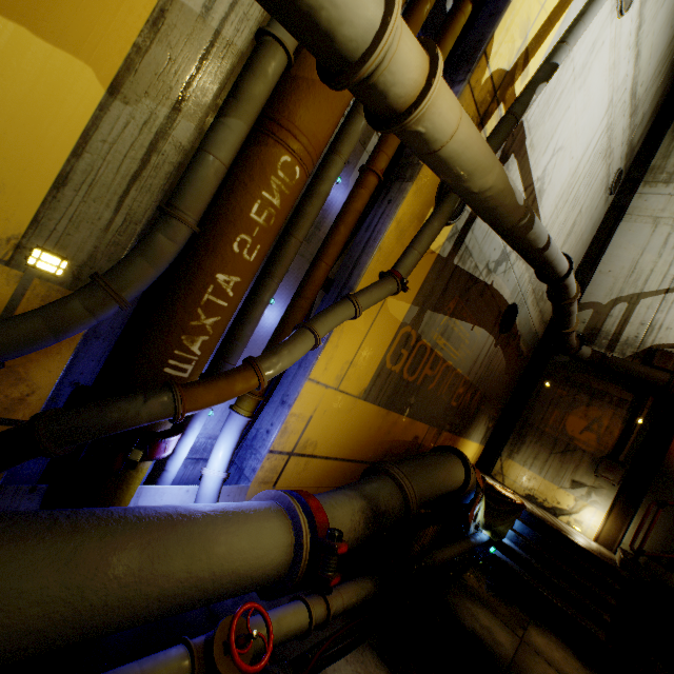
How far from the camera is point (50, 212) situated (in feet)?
7.18

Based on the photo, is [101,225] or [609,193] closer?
[101,225]

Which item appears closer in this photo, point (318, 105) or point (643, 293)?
point (318, 105)

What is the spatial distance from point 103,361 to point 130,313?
1.66 feet

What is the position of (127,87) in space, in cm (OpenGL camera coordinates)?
(-139, 165, -224)

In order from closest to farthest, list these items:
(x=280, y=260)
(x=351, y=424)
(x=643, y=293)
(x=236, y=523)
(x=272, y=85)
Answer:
(x=272, y=85) → (x=236, y=523) → (x=280, y=260) → (x=351, y=424) → (x=643, y=293)

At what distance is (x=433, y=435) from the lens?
7.95 m

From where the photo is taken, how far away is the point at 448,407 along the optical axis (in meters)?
7.97

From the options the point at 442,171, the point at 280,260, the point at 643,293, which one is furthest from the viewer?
the point at 643,293

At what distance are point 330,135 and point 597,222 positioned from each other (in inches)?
482

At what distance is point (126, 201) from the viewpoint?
244 cm

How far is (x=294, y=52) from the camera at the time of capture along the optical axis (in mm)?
2834

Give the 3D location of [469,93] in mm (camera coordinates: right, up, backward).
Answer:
(1805, 3329, -4602)

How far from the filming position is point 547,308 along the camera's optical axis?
10.8 meters

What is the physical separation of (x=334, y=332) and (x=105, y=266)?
2.59 m

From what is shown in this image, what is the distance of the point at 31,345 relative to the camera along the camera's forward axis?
2123 millimetres

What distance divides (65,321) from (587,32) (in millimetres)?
9445

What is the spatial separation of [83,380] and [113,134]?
2.08 metres

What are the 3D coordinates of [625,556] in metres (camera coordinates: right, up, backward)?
(6.55, -4.99, -7.66)

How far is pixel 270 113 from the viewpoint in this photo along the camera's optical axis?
110 inches

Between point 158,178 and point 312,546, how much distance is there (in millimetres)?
3576

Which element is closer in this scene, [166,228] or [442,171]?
[166,228]

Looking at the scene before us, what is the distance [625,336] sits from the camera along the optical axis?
10.4 m
